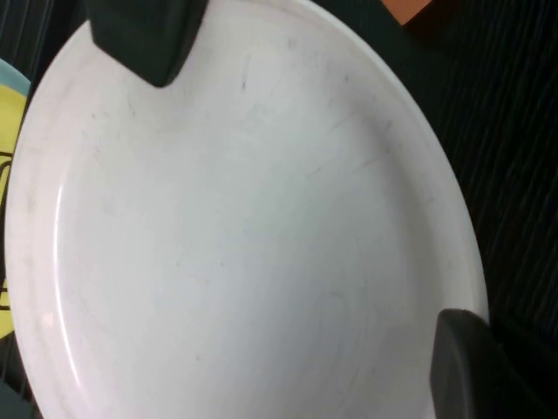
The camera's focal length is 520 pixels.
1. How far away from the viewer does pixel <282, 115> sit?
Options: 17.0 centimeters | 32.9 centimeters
17.0 centimeters
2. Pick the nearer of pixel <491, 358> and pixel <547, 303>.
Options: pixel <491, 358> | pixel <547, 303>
pixel <491, 358>
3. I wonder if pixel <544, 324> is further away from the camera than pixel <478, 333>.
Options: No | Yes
Yes
